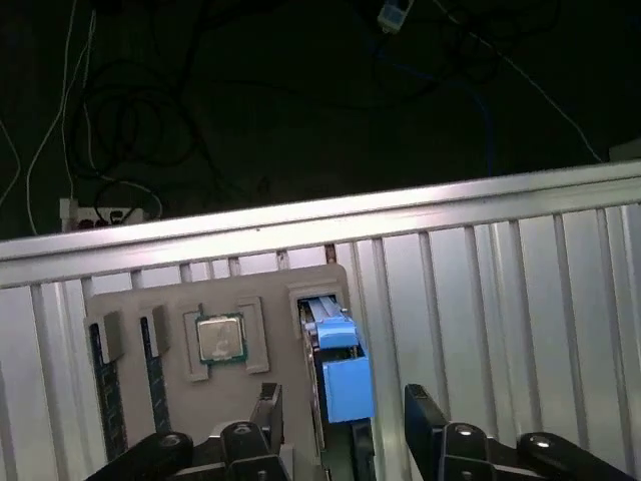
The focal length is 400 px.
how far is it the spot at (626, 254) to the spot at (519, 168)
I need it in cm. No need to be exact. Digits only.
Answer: 94
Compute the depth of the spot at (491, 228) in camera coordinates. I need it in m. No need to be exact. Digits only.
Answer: 0.34
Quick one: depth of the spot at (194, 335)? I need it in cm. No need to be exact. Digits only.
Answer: 31
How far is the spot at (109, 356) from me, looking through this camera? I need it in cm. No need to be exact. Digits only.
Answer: 29
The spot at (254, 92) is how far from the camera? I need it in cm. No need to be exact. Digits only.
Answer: 114
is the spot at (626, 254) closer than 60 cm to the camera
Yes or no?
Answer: yes
